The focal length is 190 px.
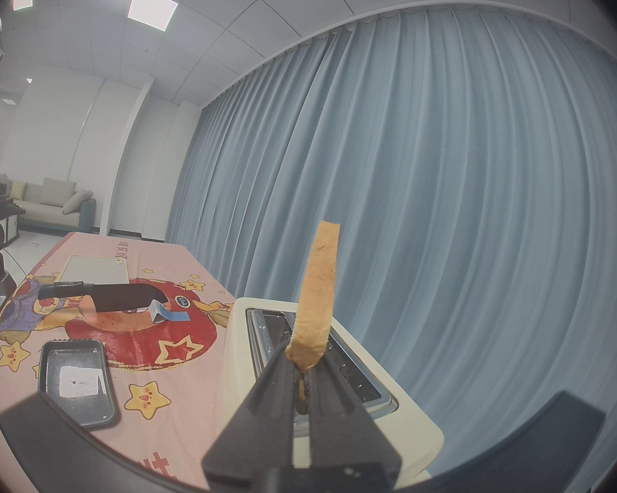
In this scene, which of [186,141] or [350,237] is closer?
[350,237]

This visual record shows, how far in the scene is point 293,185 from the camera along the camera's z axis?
3.683 feet

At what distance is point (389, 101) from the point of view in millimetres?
737

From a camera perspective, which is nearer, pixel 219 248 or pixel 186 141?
pixel 219 248

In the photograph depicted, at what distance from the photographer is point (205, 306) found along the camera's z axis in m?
0.432

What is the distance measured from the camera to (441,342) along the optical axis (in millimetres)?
577

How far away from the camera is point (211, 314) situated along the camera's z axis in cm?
40.9

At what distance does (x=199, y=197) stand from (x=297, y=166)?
5.223 feet

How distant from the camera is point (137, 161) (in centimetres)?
248.5

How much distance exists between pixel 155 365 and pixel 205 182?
2284 mm

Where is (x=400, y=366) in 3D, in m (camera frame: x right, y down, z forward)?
(0.362, 0.473, 0.627)

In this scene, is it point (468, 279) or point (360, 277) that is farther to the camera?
point (360, 277)

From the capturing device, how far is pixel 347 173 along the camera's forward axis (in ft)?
2.847

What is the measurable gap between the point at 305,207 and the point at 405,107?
2.355 ft

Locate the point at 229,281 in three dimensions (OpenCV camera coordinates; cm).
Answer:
(-62.3, 28.0, 141.0)

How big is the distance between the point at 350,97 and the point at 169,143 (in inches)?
136.86

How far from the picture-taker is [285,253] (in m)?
1.066
